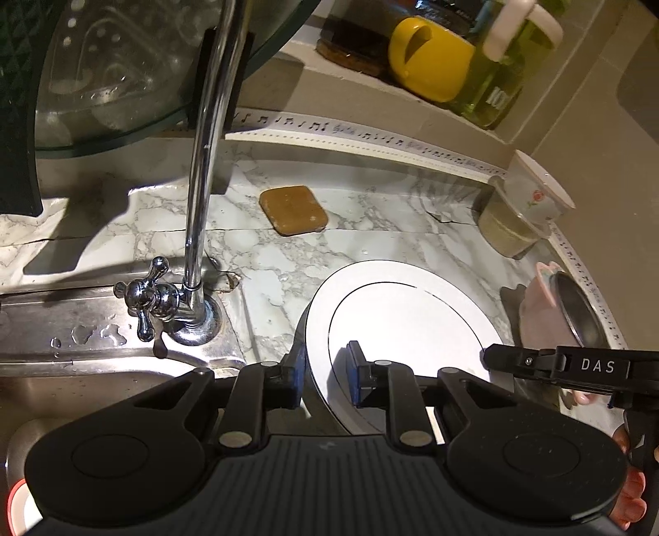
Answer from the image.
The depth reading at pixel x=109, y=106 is 15.3 cm.
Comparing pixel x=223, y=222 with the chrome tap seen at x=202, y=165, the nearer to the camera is the chrome tap seen at x=202, y=165.
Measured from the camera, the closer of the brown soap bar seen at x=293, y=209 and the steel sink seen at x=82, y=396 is the steel sink.
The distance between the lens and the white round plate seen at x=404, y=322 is 20.3 cm.
